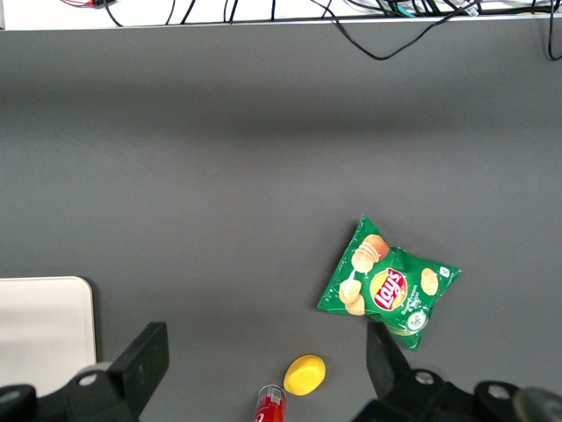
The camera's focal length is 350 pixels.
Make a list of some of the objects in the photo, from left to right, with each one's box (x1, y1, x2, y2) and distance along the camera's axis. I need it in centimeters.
yellow lemon: [284, 355, 326, 396], 61.2 cm
green chip bag: [317, 215, 461, 351], 58.7 cm

